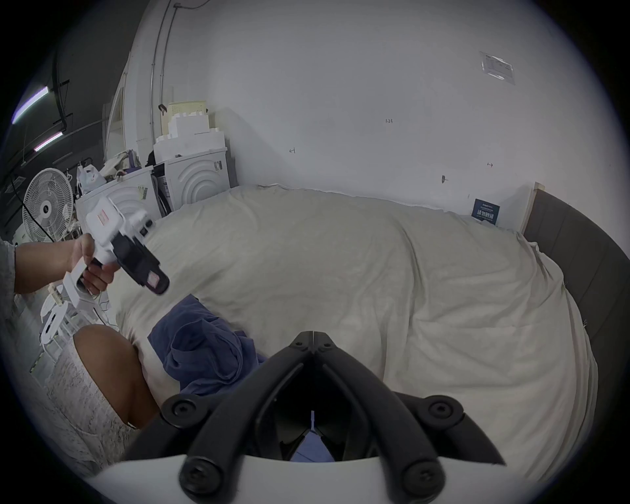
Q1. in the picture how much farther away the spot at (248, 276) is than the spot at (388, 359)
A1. About 18.6 centimeters

